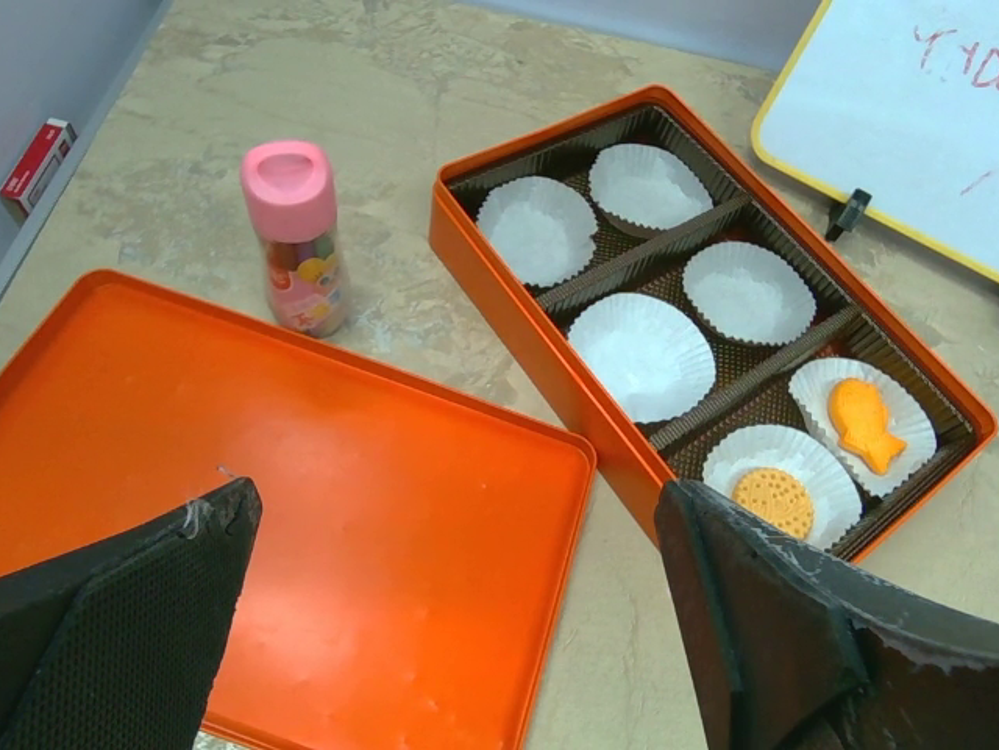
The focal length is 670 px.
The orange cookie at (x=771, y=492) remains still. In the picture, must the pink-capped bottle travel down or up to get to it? down
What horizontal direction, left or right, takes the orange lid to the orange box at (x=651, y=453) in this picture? right
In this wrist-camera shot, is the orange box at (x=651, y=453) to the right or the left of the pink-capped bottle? right
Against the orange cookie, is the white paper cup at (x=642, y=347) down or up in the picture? up
